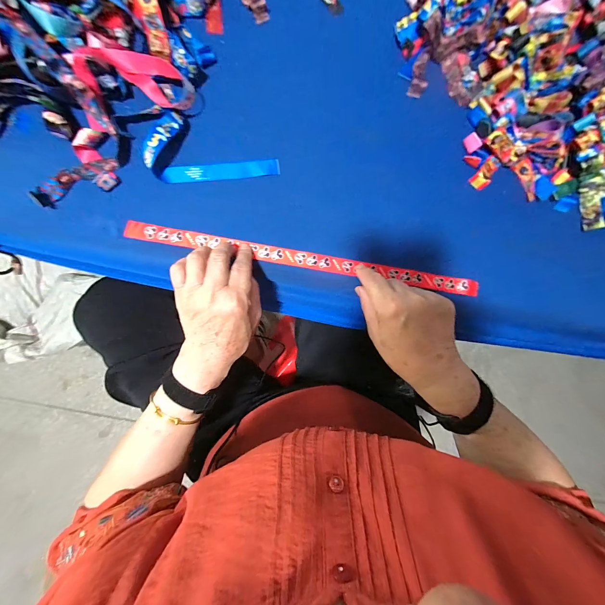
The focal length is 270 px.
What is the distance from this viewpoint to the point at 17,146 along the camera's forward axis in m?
0.335

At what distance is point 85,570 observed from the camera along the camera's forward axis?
0.629 ft

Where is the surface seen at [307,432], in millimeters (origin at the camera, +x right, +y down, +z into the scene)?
(5, 133, 279)

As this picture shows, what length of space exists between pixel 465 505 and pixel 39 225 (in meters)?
0.556

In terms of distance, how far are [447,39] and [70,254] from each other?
588 millimetres

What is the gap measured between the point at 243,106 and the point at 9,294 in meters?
0.847

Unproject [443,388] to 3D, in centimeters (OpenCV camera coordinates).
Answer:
(14.1, 8.6, 27.1)

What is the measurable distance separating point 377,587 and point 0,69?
0.606 m

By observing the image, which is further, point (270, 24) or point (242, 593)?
point (270, 24)

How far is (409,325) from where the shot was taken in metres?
0.269

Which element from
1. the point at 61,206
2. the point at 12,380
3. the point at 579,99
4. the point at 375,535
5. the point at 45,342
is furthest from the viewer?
the point at 12,380

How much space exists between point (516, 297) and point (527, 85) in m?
0.353

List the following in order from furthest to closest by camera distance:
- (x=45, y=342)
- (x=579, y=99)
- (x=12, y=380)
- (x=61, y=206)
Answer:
(x=12, y=380), (x=45, y=342), (x=579, y=99), (x=61, y=206)

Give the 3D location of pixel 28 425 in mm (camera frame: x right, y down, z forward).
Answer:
(-1034, 466, 1028)

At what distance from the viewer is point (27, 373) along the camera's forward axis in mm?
984

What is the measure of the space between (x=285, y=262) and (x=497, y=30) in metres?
0.430

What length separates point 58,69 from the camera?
29.5 centimetres

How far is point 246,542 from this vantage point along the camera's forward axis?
19.0 cm

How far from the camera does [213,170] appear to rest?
1.155 feet

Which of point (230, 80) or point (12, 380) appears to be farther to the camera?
point (12, 380)

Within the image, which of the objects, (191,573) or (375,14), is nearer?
(191,573)

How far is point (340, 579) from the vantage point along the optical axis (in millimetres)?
178

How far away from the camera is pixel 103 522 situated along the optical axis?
10.06 inches
